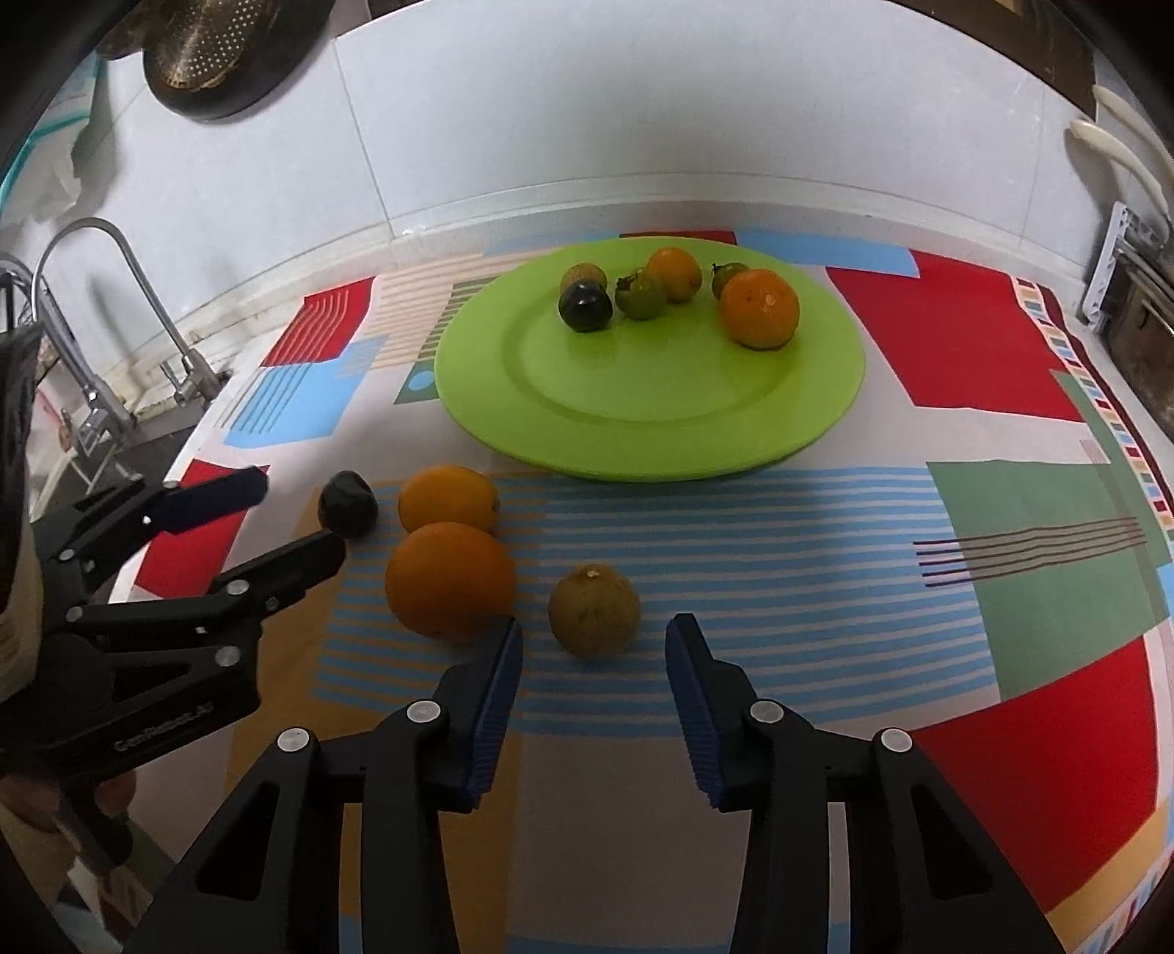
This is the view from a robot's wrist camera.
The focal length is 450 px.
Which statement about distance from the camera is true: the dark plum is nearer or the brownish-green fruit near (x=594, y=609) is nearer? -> The brownish-green fruit is nearer.
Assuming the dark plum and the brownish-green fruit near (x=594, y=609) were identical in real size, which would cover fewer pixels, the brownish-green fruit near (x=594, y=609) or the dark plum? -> The dark plum.
